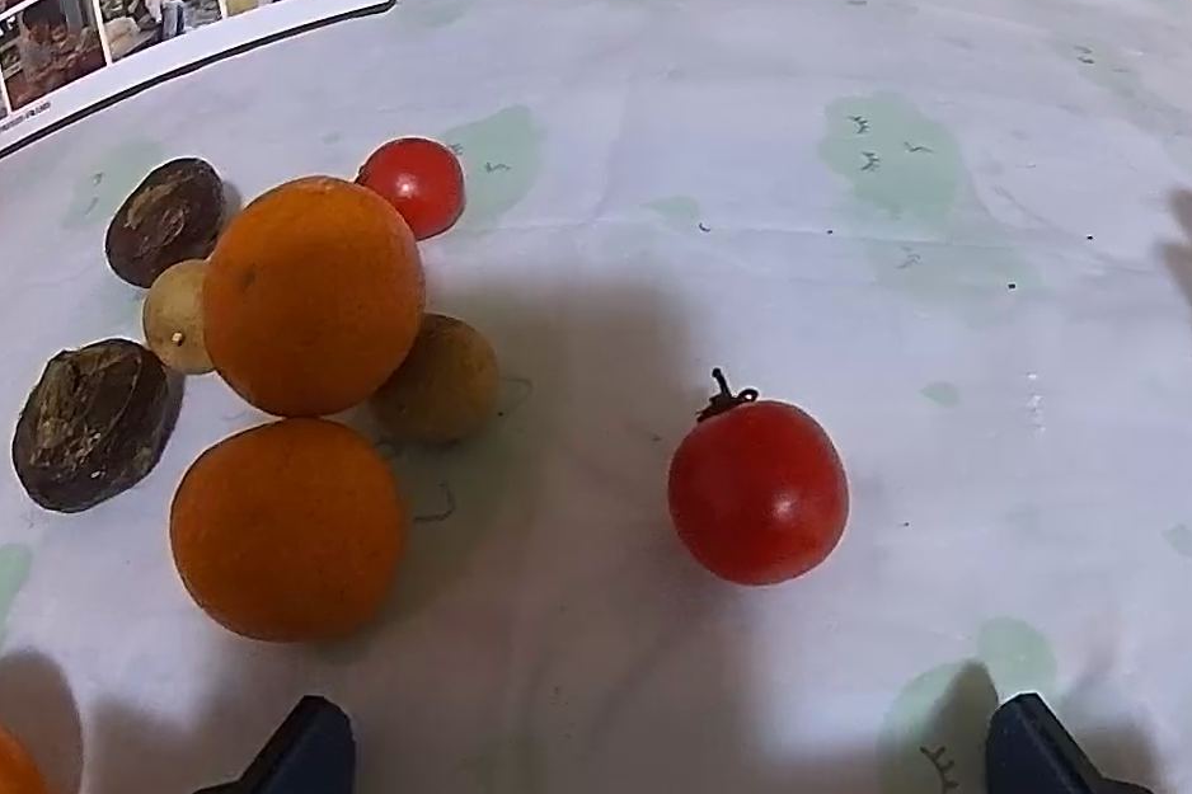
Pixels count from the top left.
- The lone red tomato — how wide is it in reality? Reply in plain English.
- The physical width of the lone red tomato comes out to 0.028 meters.
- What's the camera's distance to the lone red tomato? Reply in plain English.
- The estimated depth of the lone red tomato from the camera is 0.112 meters.
